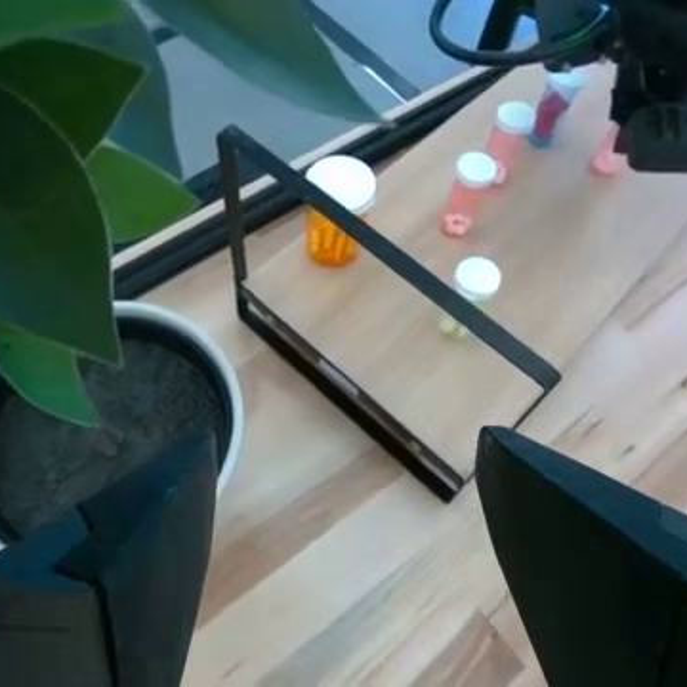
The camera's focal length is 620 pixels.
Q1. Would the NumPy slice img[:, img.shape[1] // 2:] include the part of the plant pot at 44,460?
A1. No.

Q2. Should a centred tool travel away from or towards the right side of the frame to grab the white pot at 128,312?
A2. Away from.

